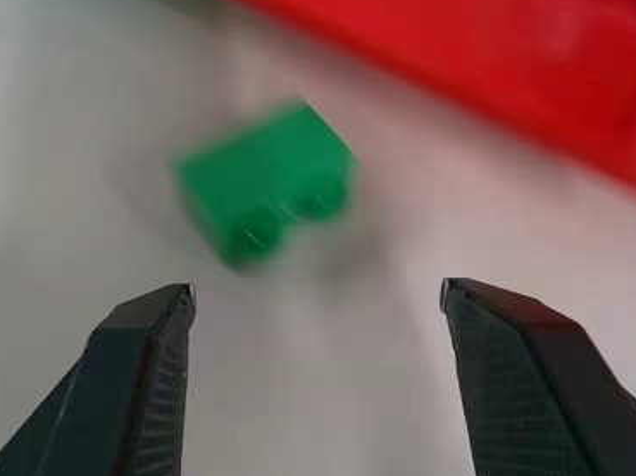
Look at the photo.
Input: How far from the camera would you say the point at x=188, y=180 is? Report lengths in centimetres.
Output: 11.6 centimetres.
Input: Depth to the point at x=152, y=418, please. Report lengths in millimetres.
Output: 70 millimetres.
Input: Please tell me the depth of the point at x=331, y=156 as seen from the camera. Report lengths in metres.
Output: 0.119 metres.
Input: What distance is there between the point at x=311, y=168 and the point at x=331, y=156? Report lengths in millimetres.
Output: 5 millimetres.
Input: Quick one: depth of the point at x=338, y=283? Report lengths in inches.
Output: 4.9 inches.
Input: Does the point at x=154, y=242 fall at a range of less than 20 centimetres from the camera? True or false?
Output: True.
